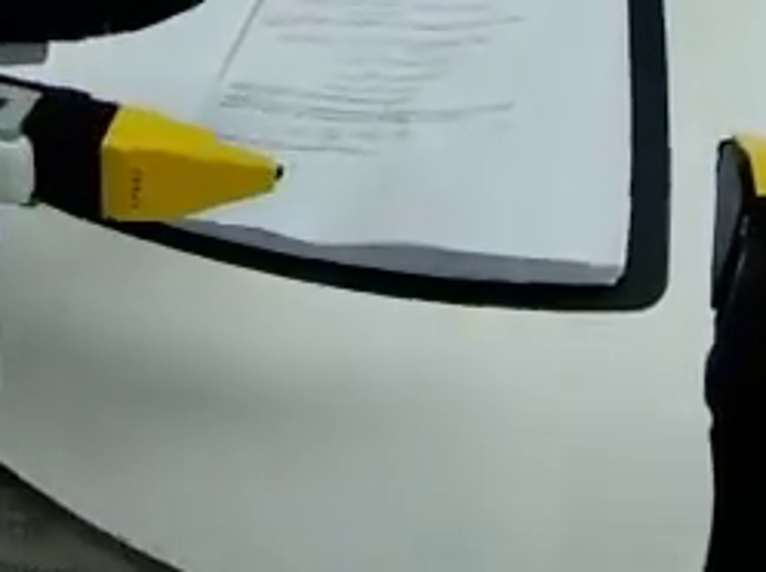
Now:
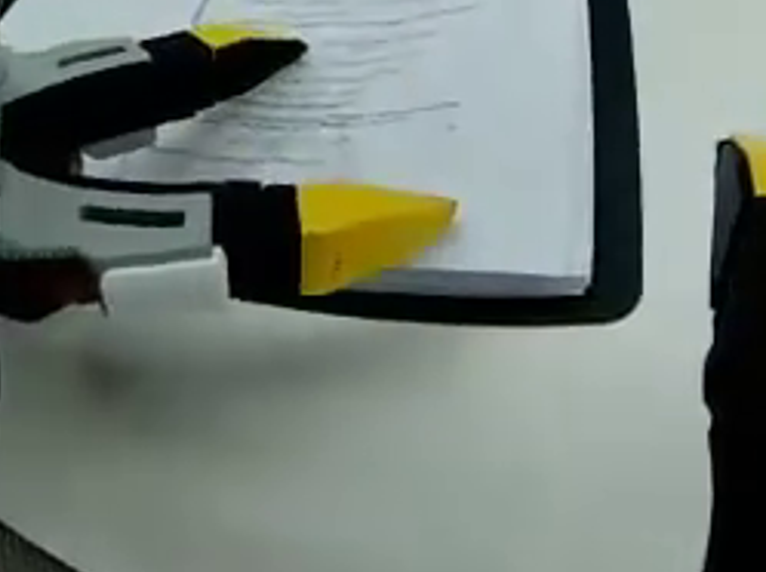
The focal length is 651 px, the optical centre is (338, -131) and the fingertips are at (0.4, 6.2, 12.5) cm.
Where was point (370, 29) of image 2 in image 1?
[424, 32]
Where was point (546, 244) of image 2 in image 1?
[583, 236]
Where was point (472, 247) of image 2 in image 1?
[512, 236]
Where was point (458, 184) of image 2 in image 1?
[502, 179]
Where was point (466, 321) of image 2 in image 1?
[501, 304]
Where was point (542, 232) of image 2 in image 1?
[580, 225]
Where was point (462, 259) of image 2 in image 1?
[504, 246]
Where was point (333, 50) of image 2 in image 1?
[388, 50]
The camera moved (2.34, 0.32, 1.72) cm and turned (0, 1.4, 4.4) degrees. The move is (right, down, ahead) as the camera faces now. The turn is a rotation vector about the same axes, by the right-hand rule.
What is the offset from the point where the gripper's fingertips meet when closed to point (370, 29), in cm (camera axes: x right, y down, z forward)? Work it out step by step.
Match in image 1: (424, 32)
Lens distortion: small
Corrected for the turn = (424, 32) rotated by (0, -1.4, -4.4) degrees = (420, 25)
Disparity in x = 420 - 370 = 50 px
Pixels from centre = 420 - 338 = 82 px
Depth = (focal length * move right - pixels from centre * move ahead) / disparity = (651 * 2.34 - 82 * 1.72) / 50 = (1523.34 - 141.04) / 50 = 1382.3 / 50 = 27.6 cm
Right of the camera = (x - centre x) * depth / focal length = (370 - 338) * 27.6 / 651 = 1.4 cm
Down from the camera = (y - centre y) * depth / focal length = (29 - (-131)) * 27.6 / 651 = 6.8 cm
Offset = (right, down, depth) - fingertips = (1.4, 6.8, 27.6) - (0.4, 6.2, 12.5) = (1.0, 0.6, 15.1) cm
Would the fingertips close on that exact spot? no
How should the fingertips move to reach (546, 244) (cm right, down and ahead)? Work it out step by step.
Match in image 1: (583, 236)
Lens distortion: too large to triangulate
Depth by eye ≈ 16.1 cm
Right of the camera ≈ 6.1 cm
Down from the camera ≈ 11.0 cm
Offset = (right, down, depth) - fingertips = (6.1, 11.0, 16.1) - (0.4, 6.2, 12.5) = (5.7, 4.8, 3.6) cm
Would the fingertips close on that exact spot? no
